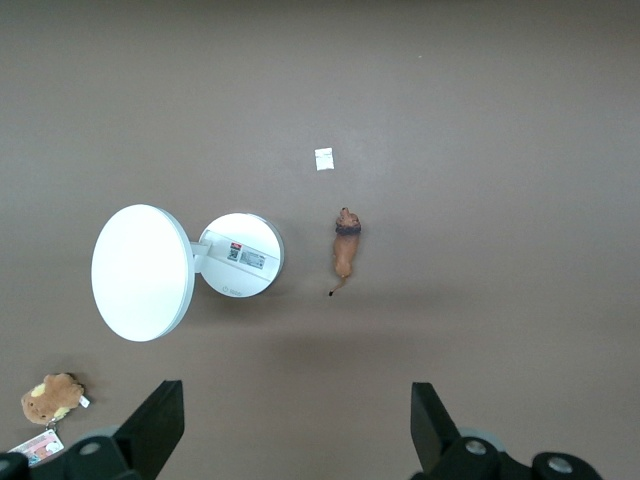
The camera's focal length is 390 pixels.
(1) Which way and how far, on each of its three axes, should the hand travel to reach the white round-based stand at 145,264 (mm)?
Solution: left by 138 millimetres / up by 32 millimetres / forward by 160 millimetres
